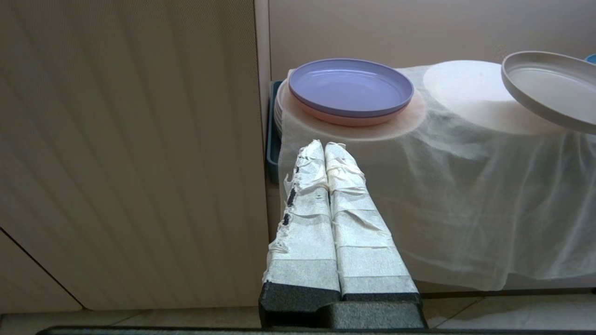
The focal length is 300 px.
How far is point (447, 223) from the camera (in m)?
0.446
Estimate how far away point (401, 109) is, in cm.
43.7
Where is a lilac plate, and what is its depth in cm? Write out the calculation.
Position in the image: (348, 87)
Edge pixels: (288, 82), (413, 93)
Span in the image = sqrt((413 - 288)**2 + (93 - 82)**2) = 125 px
Real span ~ 19.3 cm
Distance = focal length * real span / span in the image = 300 * 19.3 / 125 = 46.3 cm
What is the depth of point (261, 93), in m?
0.339
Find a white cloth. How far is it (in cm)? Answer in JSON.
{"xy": [481, 190], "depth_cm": 44.7}
